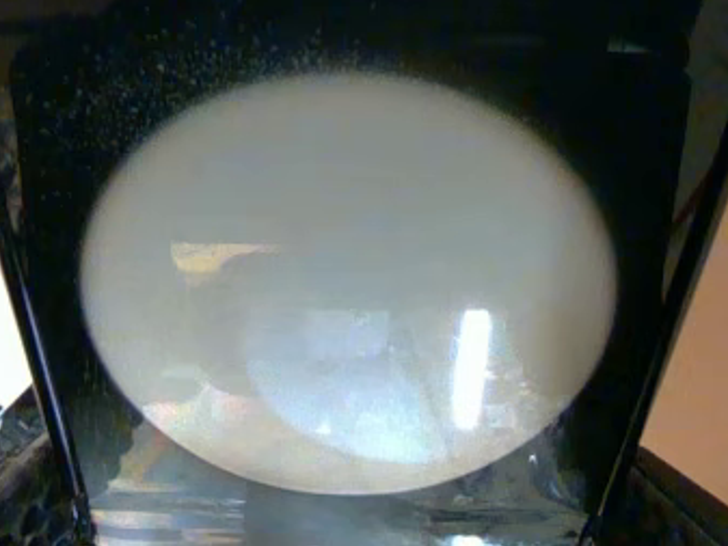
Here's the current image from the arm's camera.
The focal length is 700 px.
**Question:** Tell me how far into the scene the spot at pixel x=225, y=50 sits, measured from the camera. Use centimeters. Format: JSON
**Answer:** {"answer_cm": 6.0}

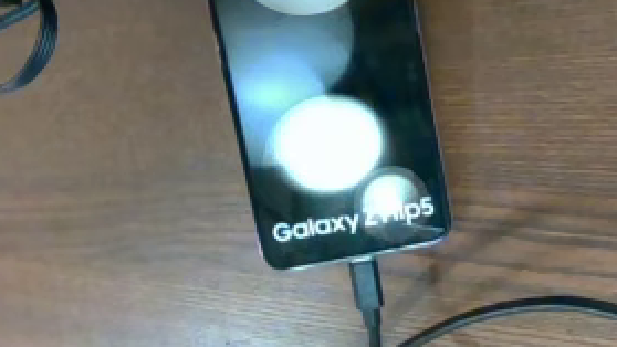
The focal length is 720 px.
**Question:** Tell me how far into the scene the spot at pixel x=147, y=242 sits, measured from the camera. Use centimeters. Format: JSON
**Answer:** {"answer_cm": 38.3}

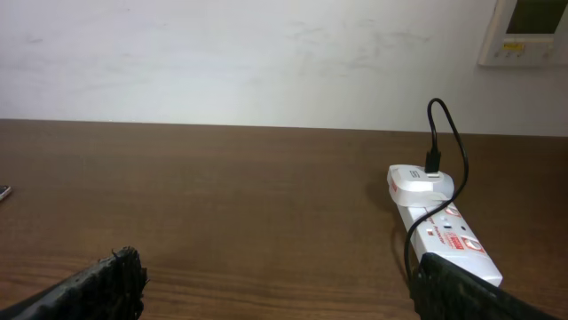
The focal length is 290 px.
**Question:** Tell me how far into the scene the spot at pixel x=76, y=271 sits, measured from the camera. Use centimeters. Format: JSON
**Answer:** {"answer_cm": 29.7}

